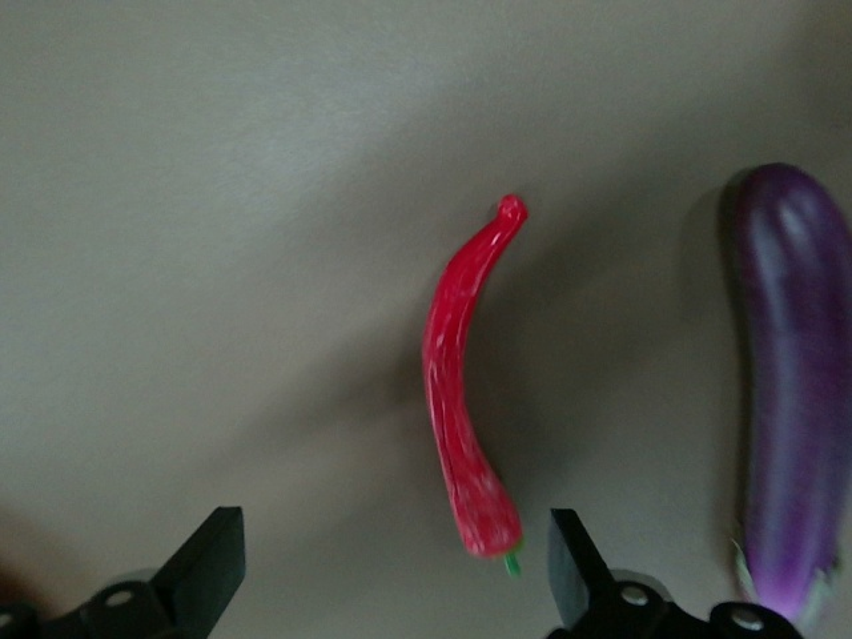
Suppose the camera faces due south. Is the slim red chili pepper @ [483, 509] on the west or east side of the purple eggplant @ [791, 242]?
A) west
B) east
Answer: B) east
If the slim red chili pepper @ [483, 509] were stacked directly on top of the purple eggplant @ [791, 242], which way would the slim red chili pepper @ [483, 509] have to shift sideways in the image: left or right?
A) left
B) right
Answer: B) right
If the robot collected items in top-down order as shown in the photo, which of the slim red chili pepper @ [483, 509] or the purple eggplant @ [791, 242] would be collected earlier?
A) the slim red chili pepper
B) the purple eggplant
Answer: B) the purple eggplant
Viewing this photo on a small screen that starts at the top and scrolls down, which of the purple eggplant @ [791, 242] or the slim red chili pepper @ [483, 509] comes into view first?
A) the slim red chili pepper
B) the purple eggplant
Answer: B) the purple eggplant
